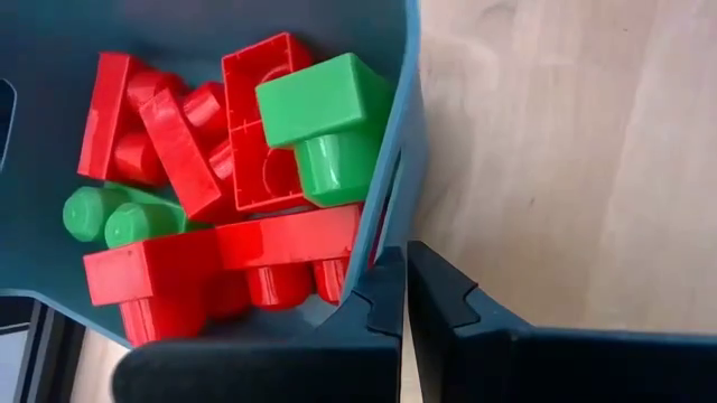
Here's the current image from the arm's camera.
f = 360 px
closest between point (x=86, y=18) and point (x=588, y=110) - Point (x=588, y=110).
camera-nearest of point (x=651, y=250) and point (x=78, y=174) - Point (x=651, y=250).
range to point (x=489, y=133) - 14.2 cm.
